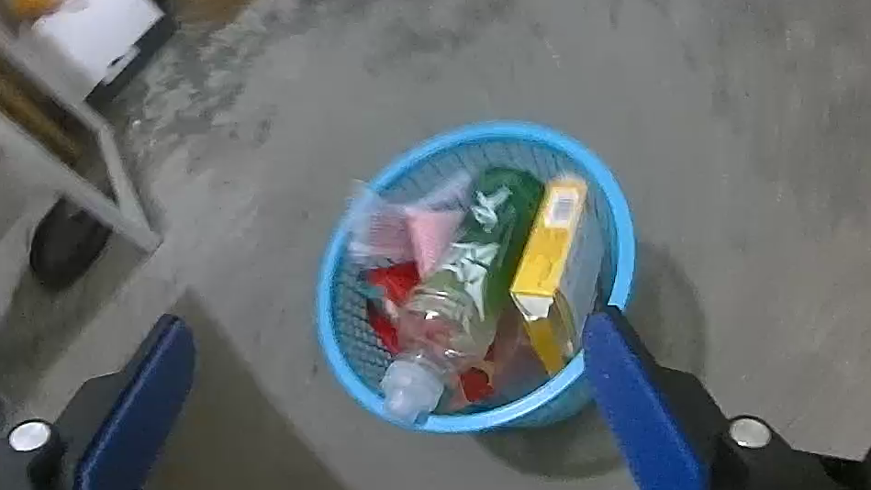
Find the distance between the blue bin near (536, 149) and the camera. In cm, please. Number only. 43.5
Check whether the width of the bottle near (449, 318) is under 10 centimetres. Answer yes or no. yes
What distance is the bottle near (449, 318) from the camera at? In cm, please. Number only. 37.2
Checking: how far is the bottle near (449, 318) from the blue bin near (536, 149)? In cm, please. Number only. 15.3
